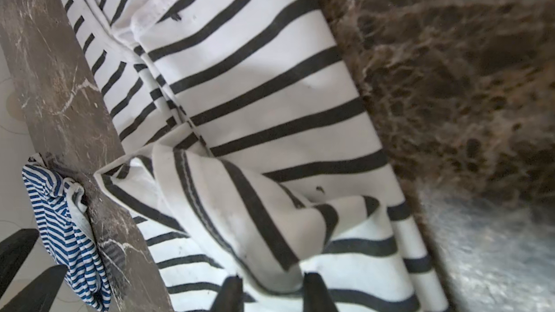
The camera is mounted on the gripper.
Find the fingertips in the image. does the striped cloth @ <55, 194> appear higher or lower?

Higher.

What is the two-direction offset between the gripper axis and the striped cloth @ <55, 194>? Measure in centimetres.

Left 27.4 cm and down 16.1 cm.

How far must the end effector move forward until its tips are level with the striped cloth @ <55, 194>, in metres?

0.236 m.

